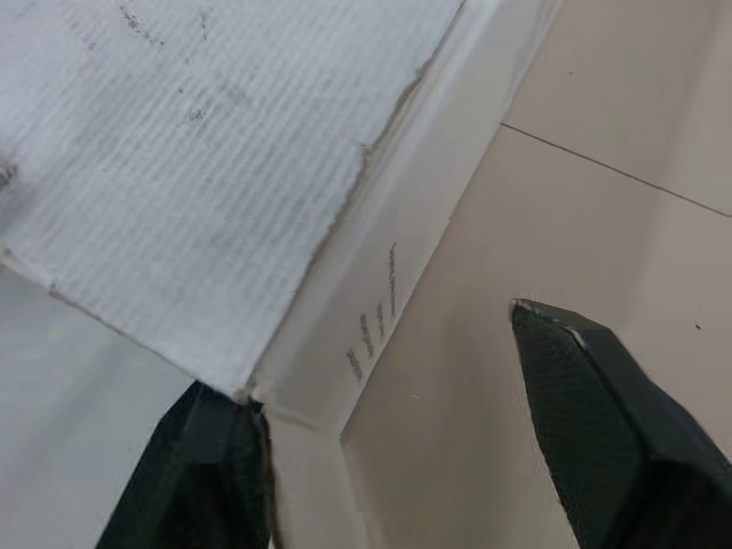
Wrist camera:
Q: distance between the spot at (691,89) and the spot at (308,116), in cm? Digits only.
18.0
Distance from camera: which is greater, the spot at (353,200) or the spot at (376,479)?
spot at (376,479)
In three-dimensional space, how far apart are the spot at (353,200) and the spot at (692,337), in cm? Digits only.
12.8
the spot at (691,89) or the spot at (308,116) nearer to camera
spot at (308,116)
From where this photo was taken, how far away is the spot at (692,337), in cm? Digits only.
13.9
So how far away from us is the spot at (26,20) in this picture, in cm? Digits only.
8.6
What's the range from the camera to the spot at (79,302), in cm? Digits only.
6.7
